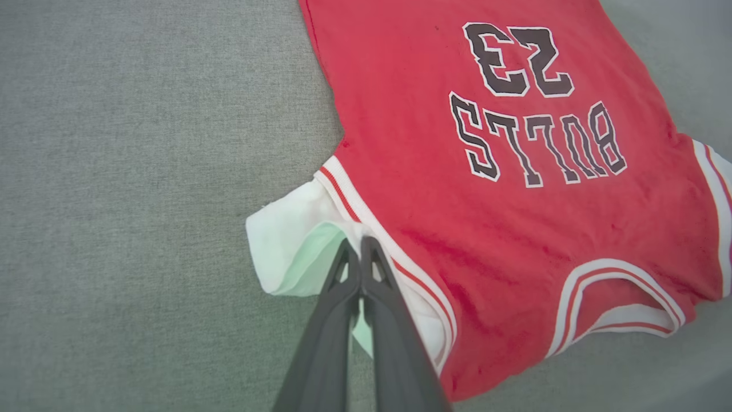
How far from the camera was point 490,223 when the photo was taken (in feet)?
0.586

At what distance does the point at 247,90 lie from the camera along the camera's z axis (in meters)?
0.185

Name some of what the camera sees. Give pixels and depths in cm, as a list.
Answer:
- red white-sleeved jersey shirt (400, 86): 19.9 cm

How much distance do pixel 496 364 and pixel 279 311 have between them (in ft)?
0.410

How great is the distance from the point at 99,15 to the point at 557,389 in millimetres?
411

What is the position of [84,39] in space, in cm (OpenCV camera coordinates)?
(-19.6, -11.1, 18.6)

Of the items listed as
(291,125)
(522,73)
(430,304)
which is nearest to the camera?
(430,304)

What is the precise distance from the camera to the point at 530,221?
183 millimetres

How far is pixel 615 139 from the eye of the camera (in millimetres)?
225

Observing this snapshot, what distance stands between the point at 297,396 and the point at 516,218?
6.85 inches

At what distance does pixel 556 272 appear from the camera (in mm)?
177

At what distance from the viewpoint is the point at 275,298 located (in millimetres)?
154

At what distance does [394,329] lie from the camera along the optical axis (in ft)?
0.207

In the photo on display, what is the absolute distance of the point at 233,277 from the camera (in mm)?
153

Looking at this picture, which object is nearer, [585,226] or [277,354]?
[277,354]

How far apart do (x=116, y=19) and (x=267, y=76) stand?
12.6cm

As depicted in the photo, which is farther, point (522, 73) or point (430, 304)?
point (522, 73)

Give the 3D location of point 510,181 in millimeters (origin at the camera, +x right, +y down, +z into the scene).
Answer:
(99, -11, 189)
